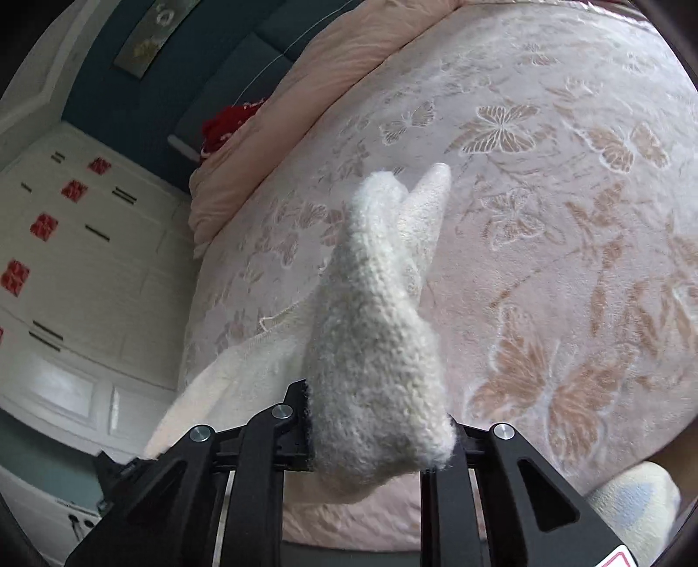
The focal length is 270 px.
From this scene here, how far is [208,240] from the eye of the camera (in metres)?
1.057

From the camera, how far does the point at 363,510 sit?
7.38 inches

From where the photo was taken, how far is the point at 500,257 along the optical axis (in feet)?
0.677

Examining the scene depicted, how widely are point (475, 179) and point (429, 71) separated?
1.468ft

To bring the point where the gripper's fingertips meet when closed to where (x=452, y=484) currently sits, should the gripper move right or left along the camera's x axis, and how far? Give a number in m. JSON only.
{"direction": "right", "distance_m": 0.023}

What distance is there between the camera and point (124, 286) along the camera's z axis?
113.5 centimetres

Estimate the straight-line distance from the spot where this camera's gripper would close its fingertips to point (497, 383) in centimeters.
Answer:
11.7

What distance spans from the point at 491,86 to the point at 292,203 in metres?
0.492

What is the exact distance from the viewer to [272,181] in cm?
82.0

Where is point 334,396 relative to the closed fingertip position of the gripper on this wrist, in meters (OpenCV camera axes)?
(-0.006, -0.004, -0.050)

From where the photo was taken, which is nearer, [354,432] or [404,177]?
[354,432]

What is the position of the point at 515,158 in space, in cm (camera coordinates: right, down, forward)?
(18.2, -14.7, 22.7)

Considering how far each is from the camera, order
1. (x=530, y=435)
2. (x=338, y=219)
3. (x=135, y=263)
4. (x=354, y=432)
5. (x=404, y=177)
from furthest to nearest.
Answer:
1. (x=135, y=263)
2. (x=338, y=219)
3. (x=404, y=177)
4. (x=530, y=435)
5. (x=354, y=432)

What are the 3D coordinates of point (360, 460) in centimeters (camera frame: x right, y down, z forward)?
(0.3, 4.8, 6.7)

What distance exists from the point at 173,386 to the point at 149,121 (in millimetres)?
1851

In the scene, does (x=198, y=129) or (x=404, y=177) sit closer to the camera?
(x=404, y=177)

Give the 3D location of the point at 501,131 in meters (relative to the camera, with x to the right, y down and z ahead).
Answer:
(0.191, -0.204, 0.254)

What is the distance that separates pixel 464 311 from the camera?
0.212 metres

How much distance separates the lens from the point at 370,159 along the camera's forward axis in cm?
43.6

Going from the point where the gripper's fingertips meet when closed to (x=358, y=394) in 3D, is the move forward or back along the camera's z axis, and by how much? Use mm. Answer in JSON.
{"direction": "back", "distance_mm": 55}

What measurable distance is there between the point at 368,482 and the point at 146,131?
2.359m

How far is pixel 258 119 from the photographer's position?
2.773 feet

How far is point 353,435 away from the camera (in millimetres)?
70

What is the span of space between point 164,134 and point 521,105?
2194 mm

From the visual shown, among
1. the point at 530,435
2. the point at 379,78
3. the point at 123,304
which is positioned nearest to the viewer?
the point at 530,435

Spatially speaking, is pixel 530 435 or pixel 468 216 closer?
pixel 530 435

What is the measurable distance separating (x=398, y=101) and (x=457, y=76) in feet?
0.490
